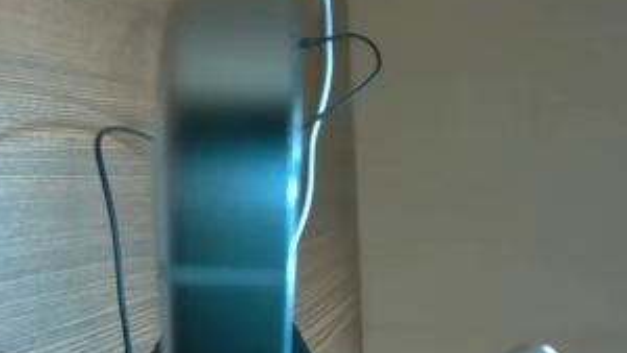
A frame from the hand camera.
1. What's the distance to the surface at (63, 51) from the camera position? A rough figure will do. Use a full sentence.
The camera is separated from the surface at (63, 51) by 0.44 meters.
2. closest to cam between the surface at (266, 255) and the surface at (306, 234)? Use a full sentence.
Comparing the surface at (266, 255) and the surface at (306, 234), the smaller distance from the camera belongs to the surface at (266, 255).
3. What's the range from the camera to the surface at (533, 153)? A rough figure will do. Use a full sentence.
The surface at (533, 153) lies at roughly 0.96 meters from the camera.
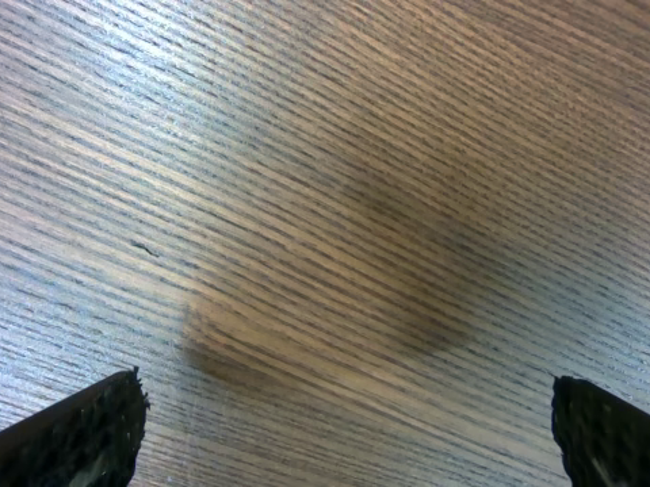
4. What's the distance to the surface at (279, 288) from the camera position? A rough figure will do. Use a full sentence.
The camera is separated from the surface at (279, 288) by 0.11 meters.
5. What's the range from the camera to the surface at (439, 88)? A rough figure will do. Use a full sentence.
The surface at (439, 88) lies at roughly 0.11 meters from the camera.
